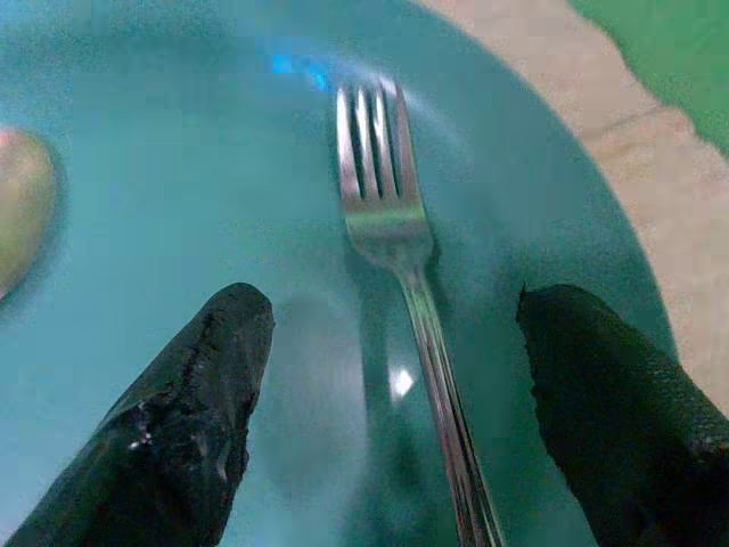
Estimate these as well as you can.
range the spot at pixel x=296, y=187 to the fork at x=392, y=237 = 32mm
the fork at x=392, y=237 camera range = 128mm
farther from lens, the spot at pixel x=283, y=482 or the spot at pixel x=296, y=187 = the spot at pixel x=296, y=187
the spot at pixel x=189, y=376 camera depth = 67mm
